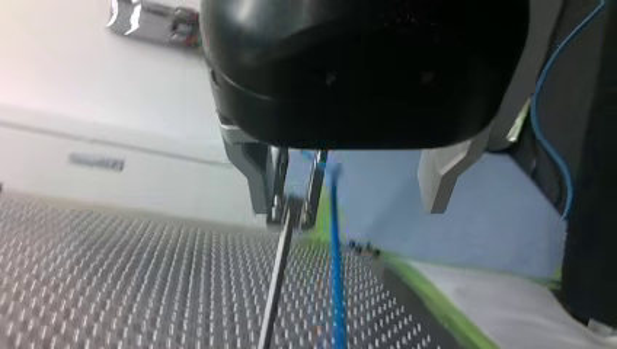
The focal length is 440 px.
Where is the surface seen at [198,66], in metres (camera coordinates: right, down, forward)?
(-0.329, -0.349, 1.266)

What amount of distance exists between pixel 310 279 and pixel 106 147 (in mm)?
730

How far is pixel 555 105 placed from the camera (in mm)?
1097

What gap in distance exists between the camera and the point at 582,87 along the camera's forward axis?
102.4cm

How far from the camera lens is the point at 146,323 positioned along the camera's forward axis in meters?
0.335

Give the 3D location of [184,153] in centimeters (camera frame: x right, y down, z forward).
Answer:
(-31.4, -8.5, 107.3)

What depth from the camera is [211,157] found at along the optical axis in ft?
3.558

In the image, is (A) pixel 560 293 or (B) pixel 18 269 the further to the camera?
(A) pixel 560 293

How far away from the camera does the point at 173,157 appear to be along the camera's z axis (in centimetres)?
104.8

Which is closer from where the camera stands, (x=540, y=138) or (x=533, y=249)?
(x=533, y=249)

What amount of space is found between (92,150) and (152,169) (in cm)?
13.7

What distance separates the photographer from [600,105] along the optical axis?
2.383ft

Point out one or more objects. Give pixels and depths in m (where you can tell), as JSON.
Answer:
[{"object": "thin post", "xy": [275, 284], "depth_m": 0.276}, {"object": "blue cable", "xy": [335, 240]}]

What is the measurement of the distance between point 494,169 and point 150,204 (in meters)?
0.850

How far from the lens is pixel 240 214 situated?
1076 millimetres

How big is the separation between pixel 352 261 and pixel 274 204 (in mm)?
377

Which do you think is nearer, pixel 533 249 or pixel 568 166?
pixel 533 249

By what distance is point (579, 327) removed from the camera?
605mm
